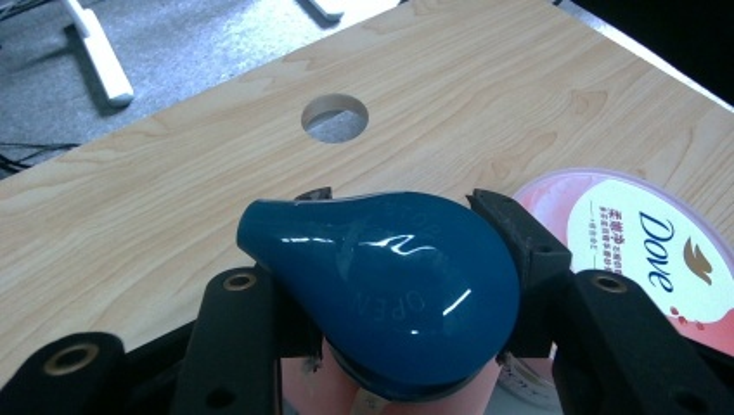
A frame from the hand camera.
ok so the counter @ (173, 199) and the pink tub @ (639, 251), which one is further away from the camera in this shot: The counter
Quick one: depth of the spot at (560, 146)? Approximately 0.269 m
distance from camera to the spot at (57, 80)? Approximately 1.189 m
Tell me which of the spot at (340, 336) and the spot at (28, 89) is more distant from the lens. The spot at (28, 89)
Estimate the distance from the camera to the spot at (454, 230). Approximately 0.074 m
